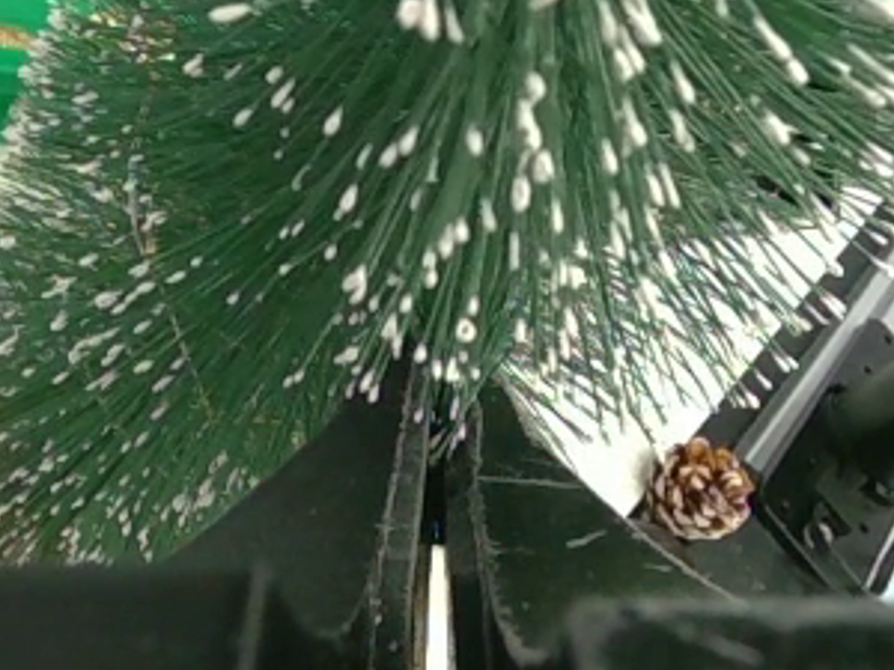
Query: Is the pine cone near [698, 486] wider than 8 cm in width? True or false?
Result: false
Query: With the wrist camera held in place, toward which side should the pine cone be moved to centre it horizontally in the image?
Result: left
